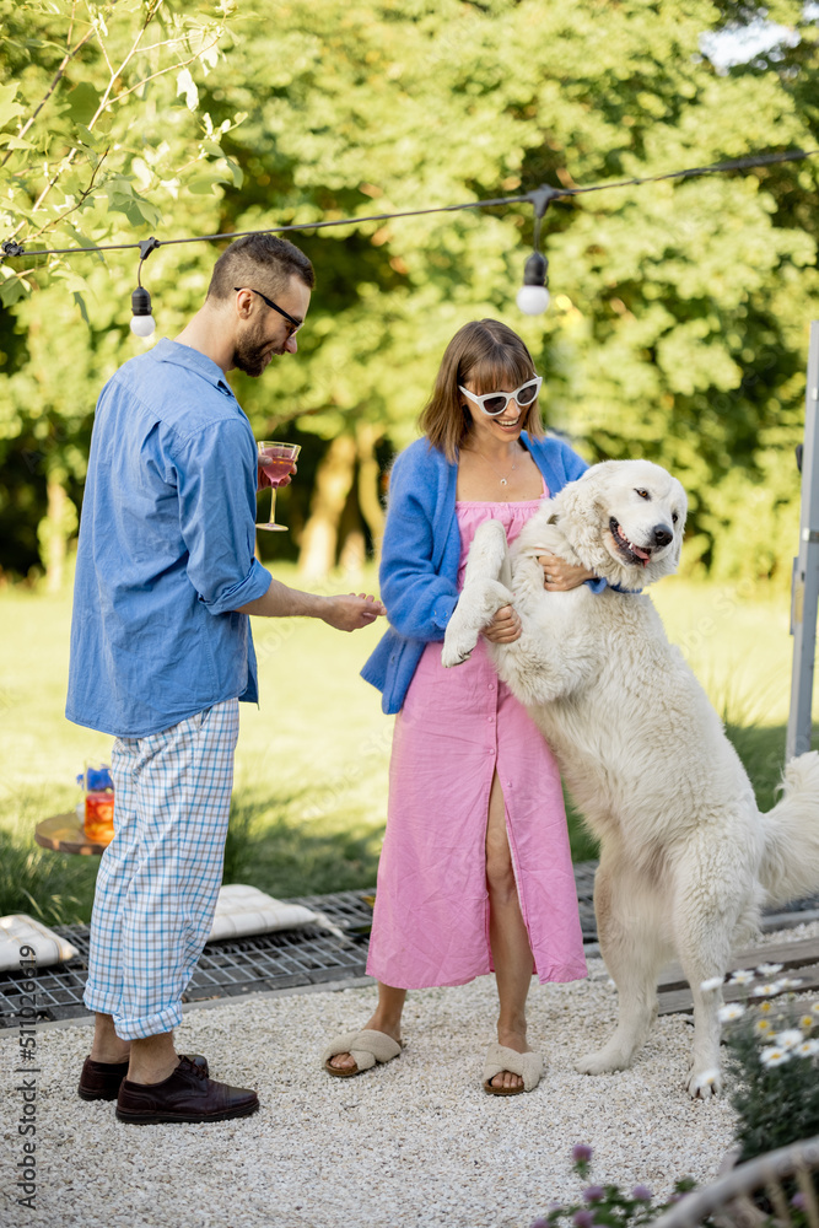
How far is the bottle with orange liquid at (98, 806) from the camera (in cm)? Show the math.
Edge pixels: (93, 764), (103, 848)
True size ≈ 31.6 cm
Apparent size = √((103 - 93)² + (848 - 764)²) = 85 px
Focal length ≈ 1110 px
Distance = focal length × true size / apparent size = 1110 × 31.6 / 85 = 412.7 cm
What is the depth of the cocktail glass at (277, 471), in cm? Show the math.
Edge pixels: (280, 442), (267, 531)
True size ≈ 26.0 cm
Apparent size = √((280 - 267)² + (531 - 442)²) = 90 px
Distance = focal length × true size / apparent size = 1110 × 26.0 / 90 = 320.7 cm
